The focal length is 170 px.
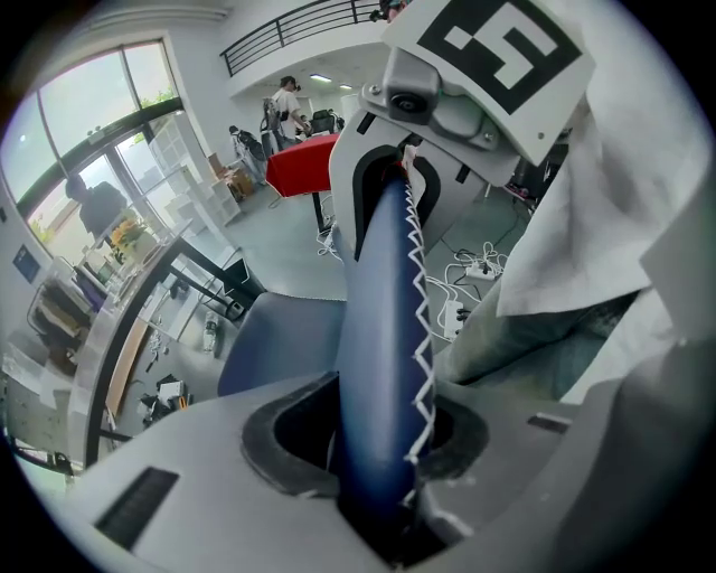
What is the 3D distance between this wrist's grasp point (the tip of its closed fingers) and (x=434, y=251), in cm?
126.3

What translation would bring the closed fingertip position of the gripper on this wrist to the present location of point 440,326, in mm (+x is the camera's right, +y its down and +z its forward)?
(431, 168, 752)

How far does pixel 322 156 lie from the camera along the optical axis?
33.22 inches

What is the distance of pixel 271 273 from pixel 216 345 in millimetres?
708

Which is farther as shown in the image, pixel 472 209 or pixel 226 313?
pixel 472 209

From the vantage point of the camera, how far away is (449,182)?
0.103 meters

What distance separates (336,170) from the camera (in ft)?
0.374

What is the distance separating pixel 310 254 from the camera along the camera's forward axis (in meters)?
1.386

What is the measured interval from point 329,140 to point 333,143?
116 mm

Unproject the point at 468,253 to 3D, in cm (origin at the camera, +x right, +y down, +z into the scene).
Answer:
(81.1, -24.5, 113.0)

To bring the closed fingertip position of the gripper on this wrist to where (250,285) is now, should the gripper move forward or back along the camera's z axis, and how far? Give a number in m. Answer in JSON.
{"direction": "forward", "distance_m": 0.790}

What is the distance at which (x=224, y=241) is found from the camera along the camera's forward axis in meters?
1.614

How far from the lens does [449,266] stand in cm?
109.3

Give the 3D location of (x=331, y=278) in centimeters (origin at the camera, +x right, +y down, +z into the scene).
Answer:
(-20.4, -5.7, 119.9)

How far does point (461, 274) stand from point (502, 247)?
20.94 inches

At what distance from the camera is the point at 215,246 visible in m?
1.843

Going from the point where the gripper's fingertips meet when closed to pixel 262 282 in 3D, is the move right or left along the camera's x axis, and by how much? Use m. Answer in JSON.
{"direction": "left", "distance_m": 0.822}

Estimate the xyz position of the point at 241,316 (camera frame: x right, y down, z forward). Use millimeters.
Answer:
(-882, 224, 1090)

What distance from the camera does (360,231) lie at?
0.132 meters

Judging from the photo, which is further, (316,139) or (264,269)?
(264,269)

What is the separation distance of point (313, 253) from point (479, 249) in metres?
1.344

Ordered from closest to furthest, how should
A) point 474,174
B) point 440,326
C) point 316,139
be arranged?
point 474,174 → point 440,326 → point 316,139

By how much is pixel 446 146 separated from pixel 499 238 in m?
1.593

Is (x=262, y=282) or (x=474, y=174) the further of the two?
(x=262, y=282)

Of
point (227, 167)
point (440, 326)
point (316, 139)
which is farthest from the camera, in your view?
point (227, 167)

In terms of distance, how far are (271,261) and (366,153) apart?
156.6 cm

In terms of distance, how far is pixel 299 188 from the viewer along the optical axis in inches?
41.03
